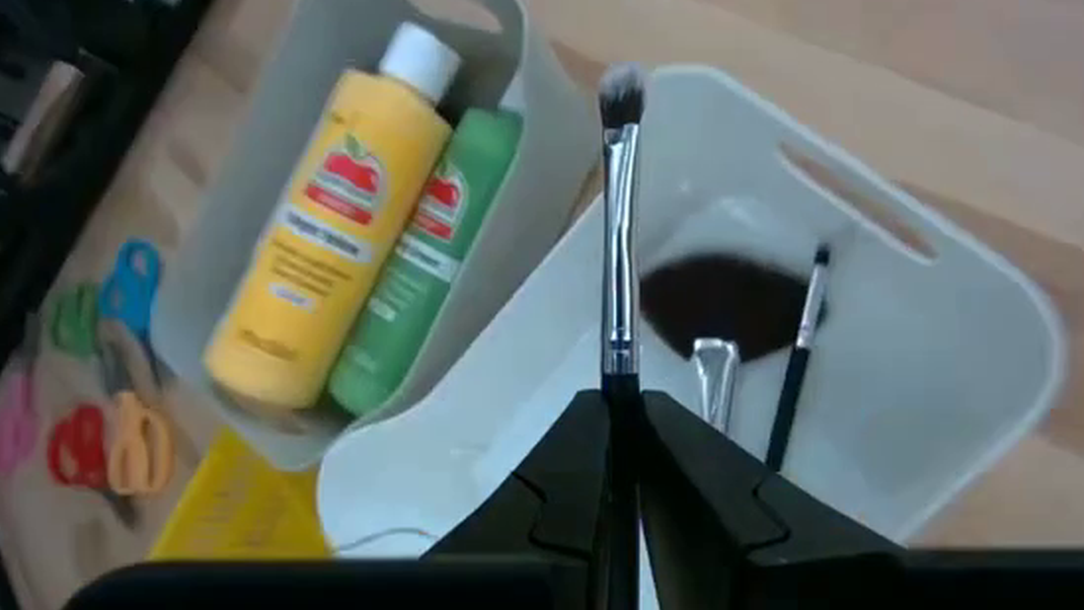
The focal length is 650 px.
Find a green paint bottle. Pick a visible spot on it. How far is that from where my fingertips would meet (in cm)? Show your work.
Where the fingertips would meet: at (635, 432), depth ≈ 10.9 cm
Green paint bottle: at (419, 263), depth ≈ 25.9 cm
Ahead = object depth - fingertip depth = 25.9 - 10.9 = 15.0 cm
Right of the fingertips ≈ -7.2 cm
Down from the fingertips ≈ -4.2 cm
Total distance = √(ahead² + right² + down²) = √(15.0² + (-7.2)² + (-4.2)²) = 17.2 cm
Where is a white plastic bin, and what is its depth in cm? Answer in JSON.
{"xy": [972, 362], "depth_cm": 20.6}
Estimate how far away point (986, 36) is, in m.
0.227
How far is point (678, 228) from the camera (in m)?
0.259
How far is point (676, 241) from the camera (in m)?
0.258
